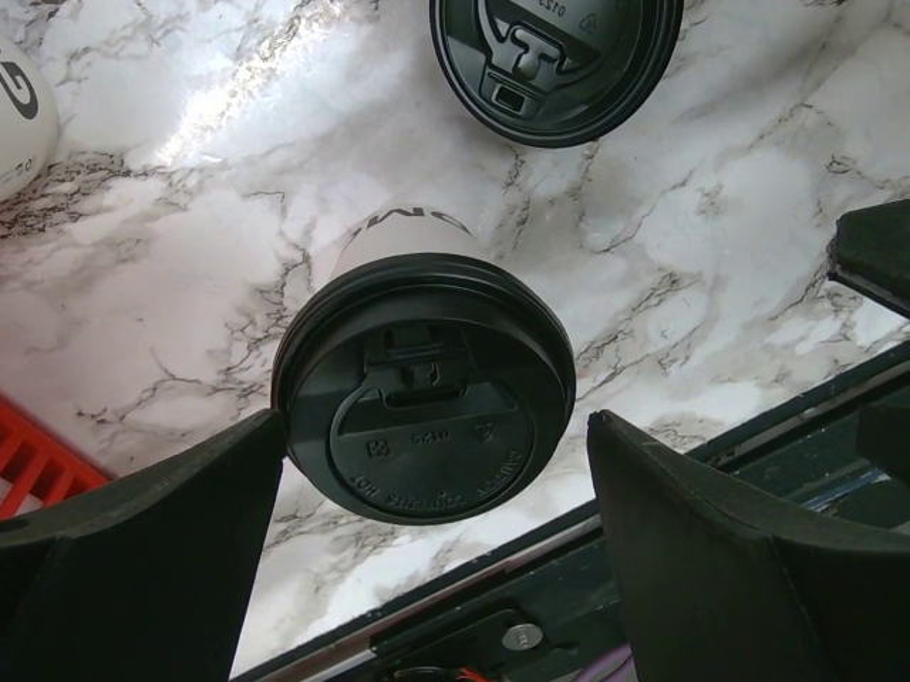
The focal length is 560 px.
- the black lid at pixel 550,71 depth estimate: 0.216 m.
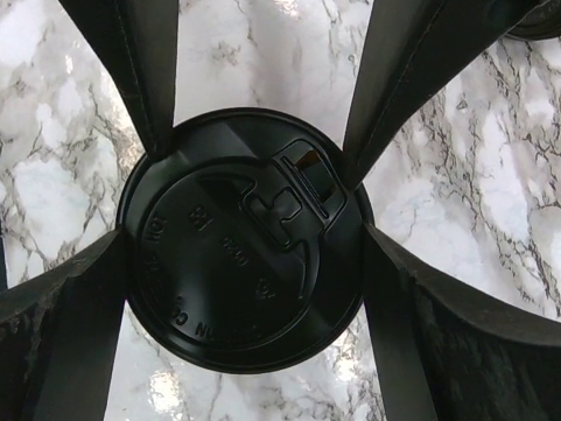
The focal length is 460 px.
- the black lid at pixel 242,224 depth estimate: 0.146 m.
